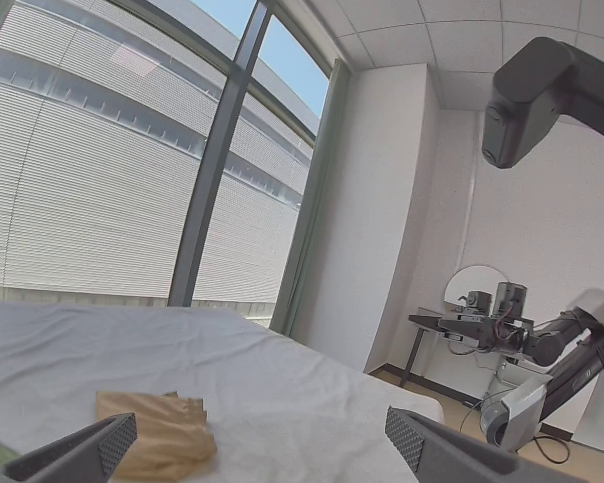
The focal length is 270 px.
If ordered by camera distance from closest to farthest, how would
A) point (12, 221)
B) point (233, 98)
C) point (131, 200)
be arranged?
1. point (12, 221)
2. point (131, 200)
3. point (233, 98)

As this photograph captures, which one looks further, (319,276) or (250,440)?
(319,276)

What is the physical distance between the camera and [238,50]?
178.1cm

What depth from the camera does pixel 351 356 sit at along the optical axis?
2098 mm

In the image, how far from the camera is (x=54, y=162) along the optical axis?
0.91 m

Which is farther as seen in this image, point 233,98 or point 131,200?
point 233,98

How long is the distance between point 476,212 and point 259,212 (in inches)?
85.43

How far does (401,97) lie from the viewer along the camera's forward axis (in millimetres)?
2397

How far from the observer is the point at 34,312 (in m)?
0.69

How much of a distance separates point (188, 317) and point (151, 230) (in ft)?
1.87

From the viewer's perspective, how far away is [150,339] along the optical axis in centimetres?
88.5

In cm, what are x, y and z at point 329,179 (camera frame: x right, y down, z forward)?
(26.1, -57.7, 251.3)

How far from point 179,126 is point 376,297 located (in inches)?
74.27

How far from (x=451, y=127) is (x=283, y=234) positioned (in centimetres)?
230.9

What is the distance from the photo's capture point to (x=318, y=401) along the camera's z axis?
2.607 feet

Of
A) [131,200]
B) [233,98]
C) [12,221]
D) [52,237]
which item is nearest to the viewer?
[12,221]

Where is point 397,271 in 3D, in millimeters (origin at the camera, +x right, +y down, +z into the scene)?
(799, 235, 2198)

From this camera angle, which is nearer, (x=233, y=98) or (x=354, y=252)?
(x=233, y=98)

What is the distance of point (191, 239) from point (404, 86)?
2395 mm

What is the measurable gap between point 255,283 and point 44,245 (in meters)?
1.50

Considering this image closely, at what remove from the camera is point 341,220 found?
238.2 centimetres

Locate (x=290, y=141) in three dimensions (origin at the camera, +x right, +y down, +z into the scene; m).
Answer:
(-0.086, -0.886, 2.334)

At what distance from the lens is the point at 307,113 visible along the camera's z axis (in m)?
2.49
